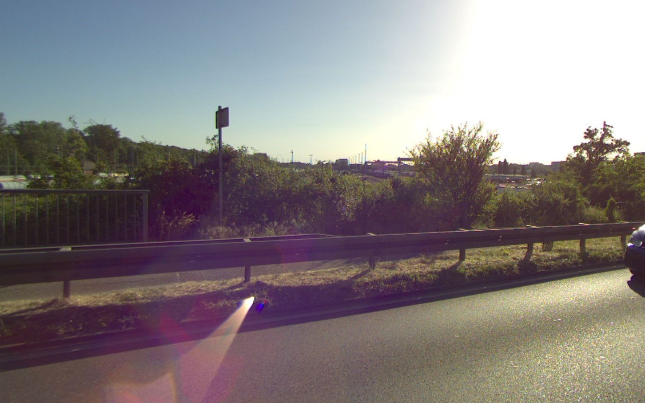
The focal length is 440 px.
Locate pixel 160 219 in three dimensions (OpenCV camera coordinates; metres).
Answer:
(-3.46, 0.37, 9.83)

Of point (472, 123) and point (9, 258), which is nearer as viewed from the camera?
point (9, 258)

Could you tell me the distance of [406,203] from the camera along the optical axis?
11.5 metres

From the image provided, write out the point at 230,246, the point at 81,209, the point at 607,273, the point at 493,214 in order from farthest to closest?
the point at 493,214
the point at 81,209
the point at 607,273
the point at 230,246

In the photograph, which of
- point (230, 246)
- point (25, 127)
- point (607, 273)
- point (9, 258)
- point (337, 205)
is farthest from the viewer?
point (25, 127)

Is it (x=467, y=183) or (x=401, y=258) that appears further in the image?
(x=467, y=183)

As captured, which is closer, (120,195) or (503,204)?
(120,195)

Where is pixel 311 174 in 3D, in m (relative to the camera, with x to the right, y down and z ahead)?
(-0.26, -0.69, 11.51)

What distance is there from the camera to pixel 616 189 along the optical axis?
21.4 meters

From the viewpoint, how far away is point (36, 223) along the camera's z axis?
7.92m

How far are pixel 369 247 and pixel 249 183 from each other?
15.1 feet

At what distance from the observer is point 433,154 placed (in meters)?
12.6

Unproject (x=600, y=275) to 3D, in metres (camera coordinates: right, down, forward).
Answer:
(4.69, 1.21, 7.04)

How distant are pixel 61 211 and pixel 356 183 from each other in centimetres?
688

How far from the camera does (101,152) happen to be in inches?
507

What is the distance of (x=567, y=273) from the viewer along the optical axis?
23.8 ft

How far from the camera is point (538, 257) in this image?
796cm

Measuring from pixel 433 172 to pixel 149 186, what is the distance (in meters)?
7.79

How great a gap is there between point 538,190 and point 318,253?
43.6 ft

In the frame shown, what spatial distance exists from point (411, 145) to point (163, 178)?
7.50 metres

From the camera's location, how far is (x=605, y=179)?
76.6 ft

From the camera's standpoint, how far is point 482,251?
840 centimetres

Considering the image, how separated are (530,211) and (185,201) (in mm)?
11928
